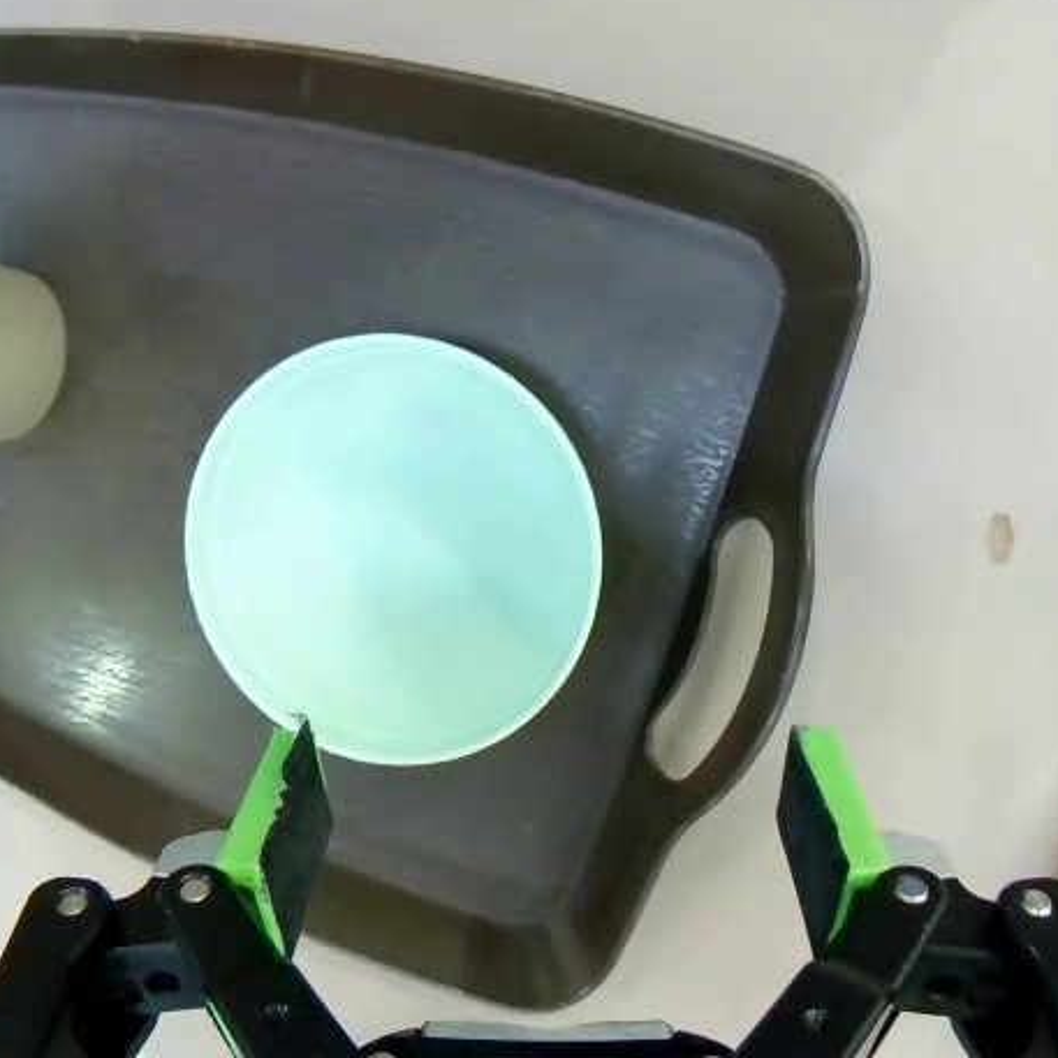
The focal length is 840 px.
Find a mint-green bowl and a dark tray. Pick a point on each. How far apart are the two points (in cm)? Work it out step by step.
Mint-green bowl: at (397, 559), depth ≈ 22.6 cm
Dark tray: at (225, 207), depth ≈ 26.2 cm
Offset in the image plane ≈ 13.7 cm
Depth offset = 26.2 - 22.6 = 3.6 cm
Total distance = √(offset in the image plane² + depth offset²) = √(13.7² + 3.6²) = 14.2 cm
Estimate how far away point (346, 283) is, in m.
0.261
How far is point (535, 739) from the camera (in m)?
0.273
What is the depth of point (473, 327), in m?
0.257
